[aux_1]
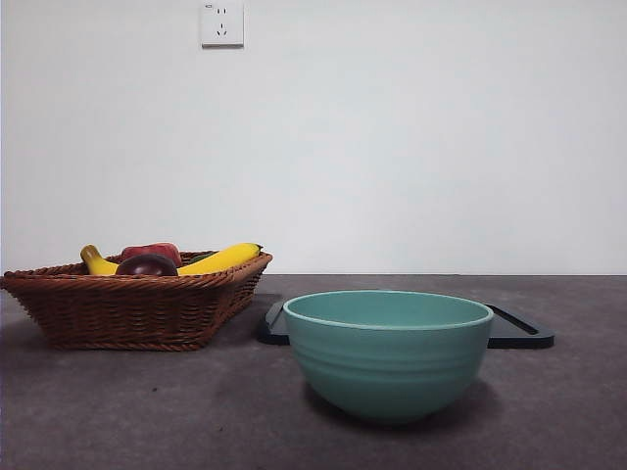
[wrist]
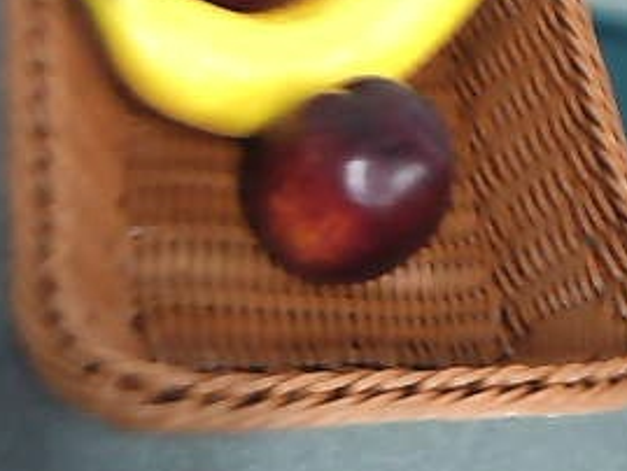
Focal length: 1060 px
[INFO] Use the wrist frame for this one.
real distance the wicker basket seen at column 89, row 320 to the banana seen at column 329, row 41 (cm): 13.2
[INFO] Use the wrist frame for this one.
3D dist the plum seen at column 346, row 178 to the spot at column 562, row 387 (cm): 8.9
